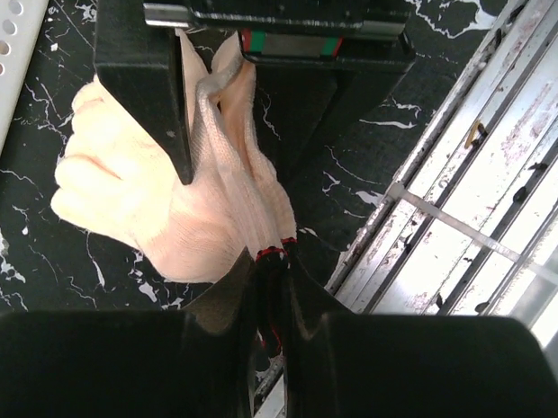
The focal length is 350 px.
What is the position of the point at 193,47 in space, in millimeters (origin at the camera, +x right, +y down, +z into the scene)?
(-51, -96, 207)

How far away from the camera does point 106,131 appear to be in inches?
8.43

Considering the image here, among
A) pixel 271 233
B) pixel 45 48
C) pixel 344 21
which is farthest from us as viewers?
pixel 45 48

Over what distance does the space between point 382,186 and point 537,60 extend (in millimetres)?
94

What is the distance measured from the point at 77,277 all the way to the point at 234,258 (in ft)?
0.41

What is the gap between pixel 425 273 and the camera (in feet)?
0.58

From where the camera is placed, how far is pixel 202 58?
22.0 centimetres

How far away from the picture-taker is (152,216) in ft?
0.65

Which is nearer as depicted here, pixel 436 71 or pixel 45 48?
pixel 436 71

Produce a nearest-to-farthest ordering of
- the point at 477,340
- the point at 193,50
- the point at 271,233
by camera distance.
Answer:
the point at 477,340, the point at 271,233, the point at 193,50

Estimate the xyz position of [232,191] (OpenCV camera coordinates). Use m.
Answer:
(-0.020, -0.008, 0.154)

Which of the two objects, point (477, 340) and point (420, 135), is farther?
point (420, 135)

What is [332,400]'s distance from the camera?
0.110ft

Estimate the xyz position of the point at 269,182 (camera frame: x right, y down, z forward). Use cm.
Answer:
(-0.4, -1.2, 16.3)

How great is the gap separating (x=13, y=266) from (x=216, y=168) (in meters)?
0.19

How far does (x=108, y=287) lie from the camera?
0.735 feet

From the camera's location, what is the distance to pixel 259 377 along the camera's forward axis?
0.19 meters

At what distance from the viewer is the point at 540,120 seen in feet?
0.55

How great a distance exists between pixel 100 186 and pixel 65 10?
147 mm

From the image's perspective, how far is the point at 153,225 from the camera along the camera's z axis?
0.20m

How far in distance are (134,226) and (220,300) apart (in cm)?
13.6

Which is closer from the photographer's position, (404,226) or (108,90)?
(108,90)

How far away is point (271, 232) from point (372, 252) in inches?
2.64
